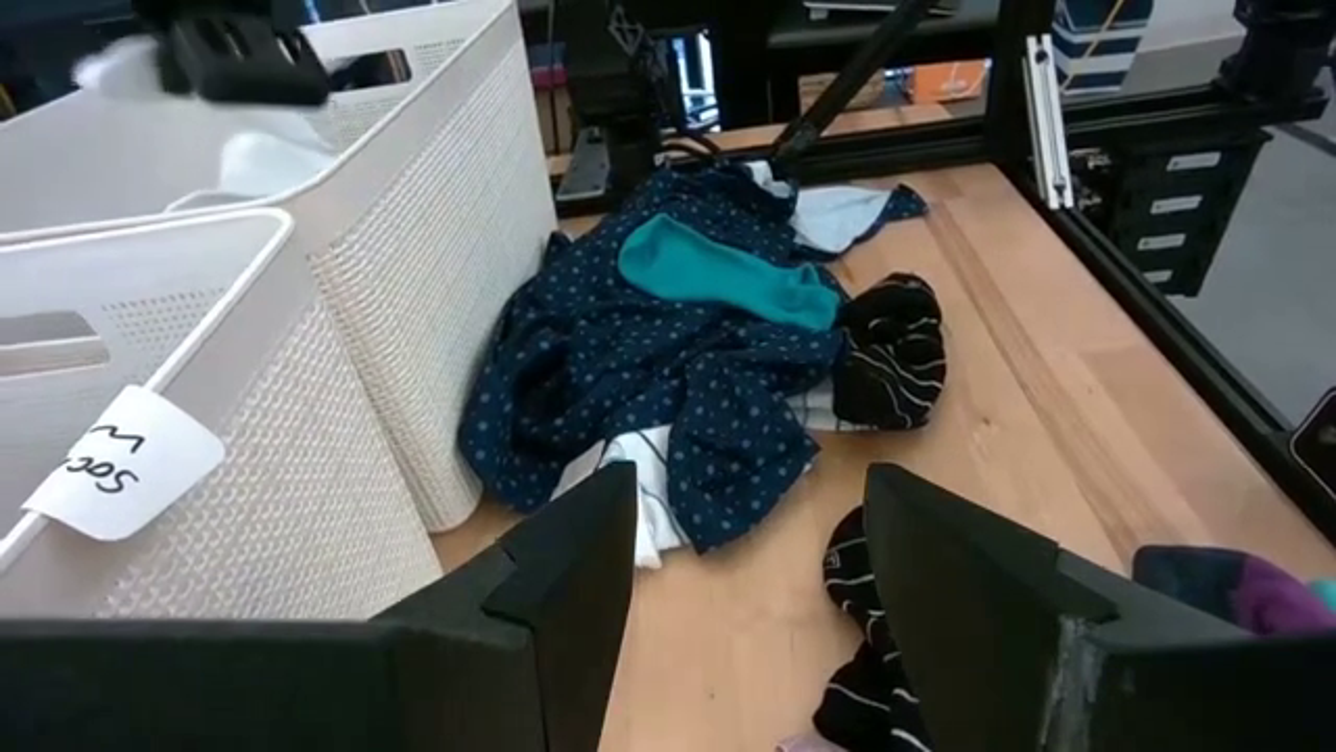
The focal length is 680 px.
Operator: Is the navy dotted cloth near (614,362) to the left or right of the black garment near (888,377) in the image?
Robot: left
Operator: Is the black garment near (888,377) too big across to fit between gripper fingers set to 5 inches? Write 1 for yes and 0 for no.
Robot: 0
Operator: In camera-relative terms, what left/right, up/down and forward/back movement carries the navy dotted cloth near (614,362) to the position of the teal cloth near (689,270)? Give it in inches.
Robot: 2.3 inches right, 3.1 inches up and 2.4 inches forward
